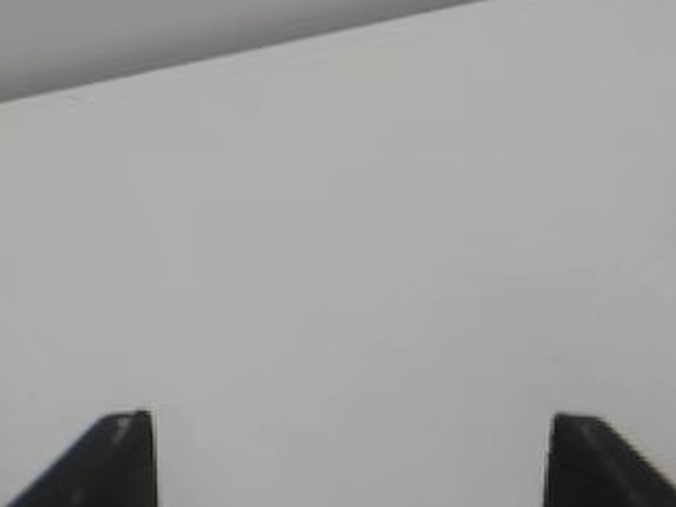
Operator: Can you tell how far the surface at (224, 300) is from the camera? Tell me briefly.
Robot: Approximately 0.330 metres.
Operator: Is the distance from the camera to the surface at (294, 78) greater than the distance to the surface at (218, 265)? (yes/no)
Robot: Yes.
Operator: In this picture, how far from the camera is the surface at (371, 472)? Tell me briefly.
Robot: The depth is 0.284 metres.
